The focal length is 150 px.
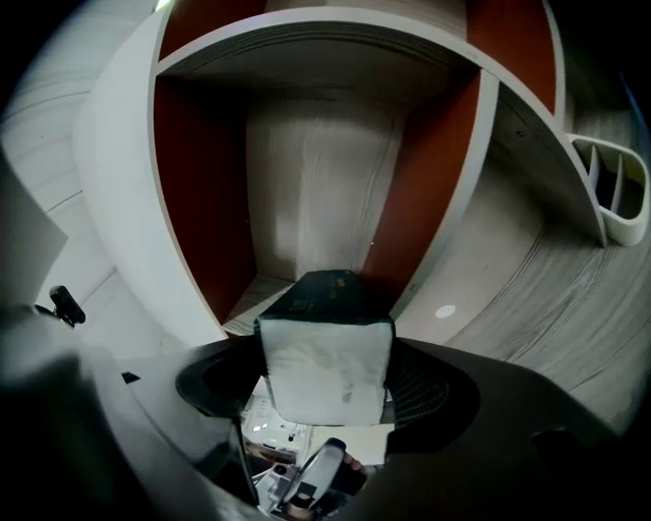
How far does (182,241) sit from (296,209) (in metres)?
0.150

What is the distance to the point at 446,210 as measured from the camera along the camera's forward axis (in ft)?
0.233

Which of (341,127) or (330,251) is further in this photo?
(330,251)

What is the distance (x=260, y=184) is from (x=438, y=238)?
226mm

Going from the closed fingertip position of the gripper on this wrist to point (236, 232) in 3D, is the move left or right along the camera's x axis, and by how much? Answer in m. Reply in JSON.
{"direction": "left", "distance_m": 0.124}

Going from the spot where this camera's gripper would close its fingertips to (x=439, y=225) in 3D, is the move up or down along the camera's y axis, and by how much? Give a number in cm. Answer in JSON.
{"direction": "up", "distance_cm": 7.4}

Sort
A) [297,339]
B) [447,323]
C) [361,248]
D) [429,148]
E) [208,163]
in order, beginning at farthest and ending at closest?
[447,323] > [361,248] > [208,163] > [429,148] > [297,339]

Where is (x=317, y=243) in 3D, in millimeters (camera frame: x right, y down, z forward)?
(-9, -27, 243)

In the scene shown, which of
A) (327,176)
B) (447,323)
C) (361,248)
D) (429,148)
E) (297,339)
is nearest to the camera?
(297,339)

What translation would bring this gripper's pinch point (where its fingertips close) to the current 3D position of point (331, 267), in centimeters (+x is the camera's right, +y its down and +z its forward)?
(2.0, -4.2, 15.8)

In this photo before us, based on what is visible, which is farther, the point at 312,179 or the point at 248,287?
the point at 248,287

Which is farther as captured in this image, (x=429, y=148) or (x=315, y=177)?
(x=315, y=177)

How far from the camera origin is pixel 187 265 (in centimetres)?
13.4

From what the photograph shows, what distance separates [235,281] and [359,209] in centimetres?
22.4

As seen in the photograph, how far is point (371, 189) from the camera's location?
18.0 cm

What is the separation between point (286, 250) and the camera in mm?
264

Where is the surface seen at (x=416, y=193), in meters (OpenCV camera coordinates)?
(0.074, -0.054, 0.106)

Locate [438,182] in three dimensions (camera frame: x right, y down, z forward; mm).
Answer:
(73, -50, 78)

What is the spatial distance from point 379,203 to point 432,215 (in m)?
0.114

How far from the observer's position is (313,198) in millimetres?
203

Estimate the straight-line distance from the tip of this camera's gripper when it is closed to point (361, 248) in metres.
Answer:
0.159

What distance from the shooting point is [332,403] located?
6.6 centimetres

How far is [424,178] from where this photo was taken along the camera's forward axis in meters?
0.095

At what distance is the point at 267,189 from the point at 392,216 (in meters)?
0.175

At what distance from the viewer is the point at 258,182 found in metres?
0.201

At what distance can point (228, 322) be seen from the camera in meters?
0.217

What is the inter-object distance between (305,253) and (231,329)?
174 millimetres
